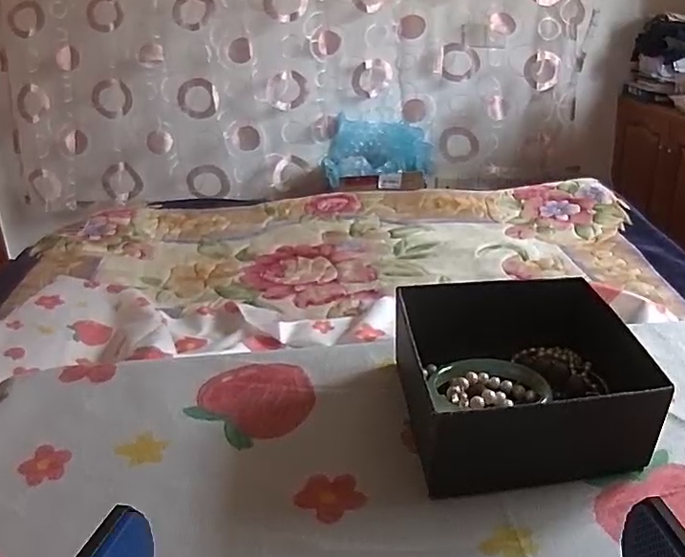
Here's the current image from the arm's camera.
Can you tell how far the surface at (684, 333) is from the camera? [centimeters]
Approximately 40.6 centimeters
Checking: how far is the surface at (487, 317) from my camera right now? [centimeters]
Approximately 37.3 centimeters
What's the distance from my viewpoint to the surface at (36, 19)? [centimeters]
Approximately 180.4 centimeters
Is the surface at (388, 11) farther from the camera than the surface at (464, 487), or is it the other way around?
The surface at (388, 11)
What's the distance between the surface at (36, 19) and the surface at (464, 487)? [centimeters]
Approximately 221.6 centimeters
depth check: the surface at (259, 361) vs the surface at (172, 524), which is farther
The surface at (259, 361)
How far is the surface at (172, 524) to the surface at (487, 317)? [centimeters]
Approximately 23.0 centimeters
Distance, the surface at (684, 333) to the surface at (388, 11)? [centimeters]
Approximately 185.8 centimeters
